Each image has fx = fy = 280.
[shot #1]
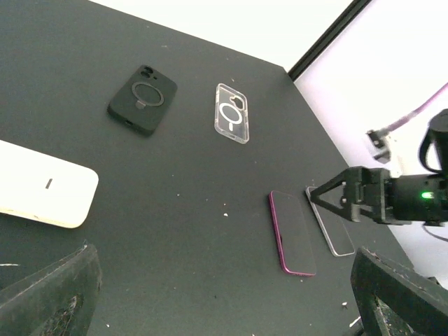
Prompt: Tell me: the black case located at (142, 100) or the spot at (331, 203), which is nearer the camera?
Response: the spot at (331, 203)

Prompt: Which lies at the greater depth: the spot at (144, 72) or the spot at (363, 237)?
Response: the spot at (363, 237)

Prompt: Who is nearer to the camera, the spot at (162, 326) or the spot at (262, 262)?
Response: the spot at (162, 326)

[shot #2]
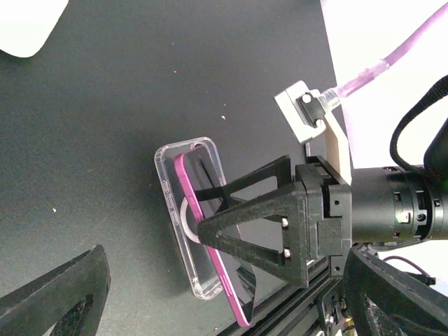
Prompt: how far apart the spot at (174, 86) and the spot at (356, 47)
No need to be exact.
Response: 68 cm

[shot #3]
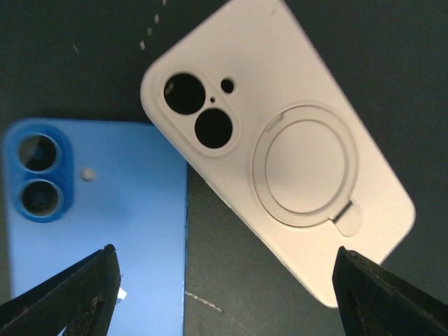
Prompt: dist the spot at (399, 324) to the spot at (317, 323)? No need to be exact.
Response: 12 cm

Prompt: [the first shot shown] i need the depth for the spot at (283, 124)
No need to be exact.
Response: 68 cm

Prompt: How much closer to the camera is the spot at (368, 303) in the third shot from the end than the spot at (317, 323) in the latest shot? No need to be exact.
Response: 8 cm

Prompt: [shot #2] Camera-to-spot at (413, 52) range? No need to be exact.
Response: 67 cm

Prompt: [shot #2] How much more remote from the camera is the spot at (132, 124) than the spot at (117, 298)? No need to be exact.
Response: 3 cm

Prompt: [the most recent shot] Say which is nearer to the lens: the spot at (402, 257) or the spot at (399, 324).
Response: the spot at (399, 324)

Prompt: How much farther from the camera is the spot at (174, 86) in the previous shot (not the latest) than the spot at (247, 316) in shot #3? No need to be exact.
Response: 13 cm

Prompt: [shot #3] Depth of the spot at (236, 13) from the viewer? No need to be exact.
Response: 11 cm

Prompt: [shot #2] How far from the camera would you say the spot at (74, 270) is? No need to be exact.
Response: 8 cm

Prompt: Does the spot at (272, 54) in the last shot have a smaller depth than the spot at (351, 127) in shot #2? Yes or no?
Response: yes

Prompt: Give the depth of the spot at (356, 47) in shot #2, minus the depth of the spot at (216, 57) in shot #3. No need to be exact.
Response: 65 cm

